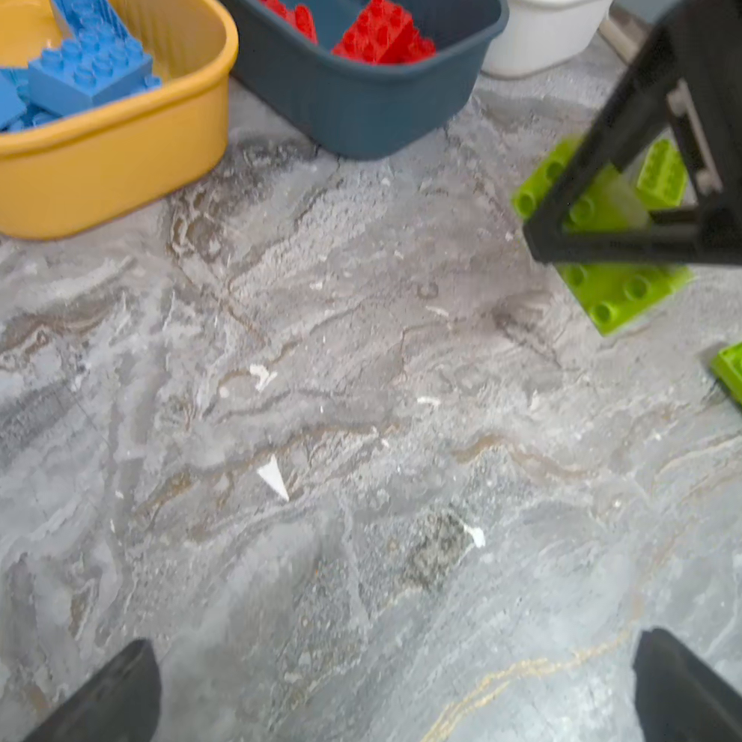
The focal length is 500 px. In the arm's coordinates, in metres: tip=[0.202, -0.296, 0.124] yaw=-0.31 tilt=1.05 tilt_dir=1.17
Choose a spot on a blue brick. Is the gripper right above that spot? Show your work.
Blue brick: pixel (79, 75)
Spot straight below the gripper: (344, 695)
Gap right in the picture ≈ -0.149 m
Gap up in the picture ≈ 0.244 m
Picture right, in the arm's axes = (cos(yaw), sin(yaw)) = (cos(-0.31), sin(-0.31)) = (0.952, -0.305)
Picture up, in the arm's axes = (-sin(yaw), cos(yaw)) = (0.305, 0.952)
Move = gap right × picture right + gap up × picture up = -0.149 × (0.952, -0.305) + 0.244 × (0.305, 0.952) = (-0.067, 0.278) m
Goal = tip + move = (0.202, -0.296) + (-0.067, 0.278) = (0.135, -0.018) m
Distance to move = √((-0.067)² + 0.278²) = 0.286 m
Lined up (within 0.02 m)? 0.286 ≥ 0.02, so no
